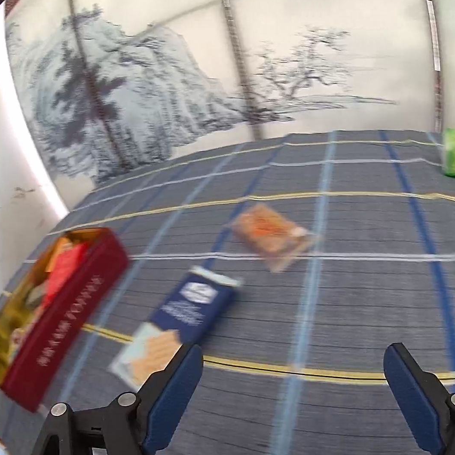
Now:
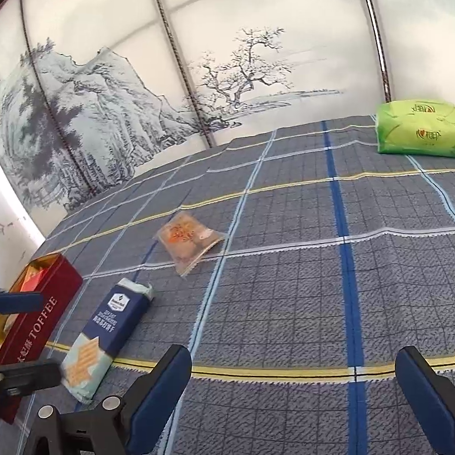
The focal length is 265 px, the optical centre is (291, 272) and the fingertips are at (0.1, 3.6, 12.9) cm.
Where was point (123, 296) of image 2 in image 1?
[206, 286]
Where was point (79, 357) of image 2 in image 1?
[148, 350]
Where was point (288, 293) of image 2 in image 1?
[392, 302]
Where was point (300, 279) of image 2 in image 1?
[402, 290]
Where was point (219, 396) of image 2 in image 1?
[339, 399]
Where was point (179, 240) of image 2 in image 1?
[266, 234]
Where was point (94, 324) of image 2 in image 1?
[164, 314]
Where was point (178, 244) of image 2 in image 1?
[266, 238]
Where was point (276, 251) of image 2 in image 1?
[372, 259]
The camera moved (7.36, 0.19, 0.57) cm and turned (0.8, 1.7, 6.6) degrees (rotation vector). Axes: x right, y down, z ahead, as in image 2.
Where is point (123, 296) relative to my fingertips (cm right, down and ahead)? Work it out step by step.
Match in image 1: (206, 286)
Lens distortion: too large to triangulate
Depth by eye ≈ 19.7 cm
Right of the camera ≈ -14.6 cm
Down from the camera ≈ 2.0 cm
Offset = (right, down, depth) - fingertips = (-14.6, 2.0, 19.7) - (0.1, 3.6, 12.9) = (-14.7, -1.6, 6.8) cm
Would the fingertips close on that exact spot? no
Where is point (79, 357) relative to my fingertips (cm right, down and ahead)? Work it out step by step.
Match in image 1: (148, 350)
Lens distortion: too large to triangulate
Depth by eye ≈ 15.9 cm
Right of the camera ≈ -17.6 cm
Down from the camera ≈ 7.0 cm
Offset = (right, down, depth) - fingertips = (-17.6, 7.0, 15.9) - (0.1, 3.6, 12.9) = (-17.7, 3.4, 3.0) cm
Would the fingertips close on that exact spot? no
